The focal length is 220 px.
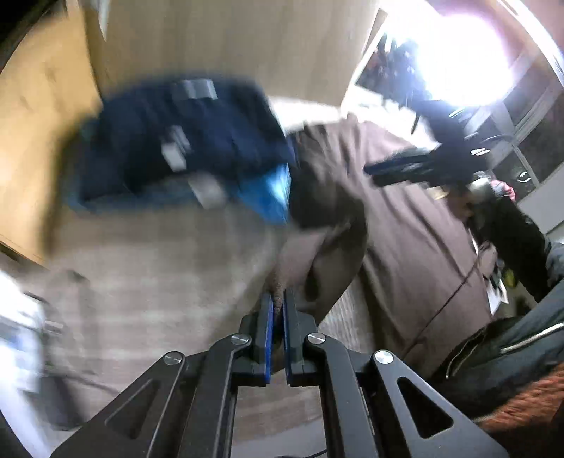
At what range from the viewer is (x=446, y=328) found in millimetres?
289

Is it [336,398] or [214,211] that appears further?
[214,211]

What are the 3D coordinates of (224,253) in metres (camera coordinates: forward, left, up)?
(0.266, 0.070, -0.019)

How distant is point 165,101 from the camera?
249 mm

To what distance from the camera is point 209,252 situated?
0.26m

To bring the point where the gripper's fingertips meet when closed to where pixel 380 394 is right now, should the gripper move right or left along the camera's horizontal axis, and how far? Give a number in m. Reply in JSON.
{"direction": "right", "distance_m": 0.032}

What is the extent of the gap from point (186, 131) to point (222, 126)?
54 mm

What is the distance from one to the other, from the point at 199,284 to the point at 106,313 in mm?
129

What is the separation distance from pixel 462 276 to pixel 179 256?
0.54 meters

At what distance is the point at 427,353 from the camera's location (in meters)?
0.27

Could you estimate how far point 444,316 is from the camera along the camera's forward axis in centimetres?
30.0

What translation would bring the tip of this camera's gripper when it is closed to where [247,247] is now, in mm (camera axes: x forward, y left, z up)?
(149, 42, 23)

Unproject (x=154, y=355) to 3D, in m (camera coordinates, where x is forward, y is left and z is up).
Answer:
(0.189, 0.141, -0.132)

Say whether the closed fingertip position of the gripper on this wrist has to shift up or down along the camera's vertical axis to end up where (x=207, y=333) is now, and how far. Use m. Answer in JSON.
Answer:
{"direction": "down", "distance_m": 0.072}

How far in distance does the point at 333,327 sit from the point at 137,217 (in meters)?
0.30

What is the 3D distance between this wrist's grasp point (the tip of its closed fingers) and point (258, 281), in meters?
0.14

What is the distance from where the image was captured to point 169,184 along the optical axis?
9.70 inches

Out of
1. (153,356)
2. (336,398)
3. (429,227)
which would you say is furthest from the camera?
(429,227)

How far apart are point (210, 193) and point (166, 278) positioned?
12.2 cm

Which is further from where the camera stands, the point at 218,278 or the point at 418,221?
the point at 418,221

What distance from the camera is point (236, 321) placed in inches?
9.27

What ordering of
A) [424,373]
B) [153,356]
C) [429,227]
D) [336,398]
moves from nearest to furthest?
[336,398]
[153,356]
[424,373]
[429,227]

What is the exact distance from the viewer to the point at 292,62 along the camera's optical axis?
0.34 m

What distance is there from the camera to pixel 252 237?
287mm

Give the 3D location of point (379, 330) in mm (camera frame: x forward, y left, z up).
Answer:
(274, -146, -136)

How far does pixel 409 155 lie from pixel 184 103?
0.31m

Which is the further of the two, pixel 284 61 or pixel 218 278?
pixel 284 61
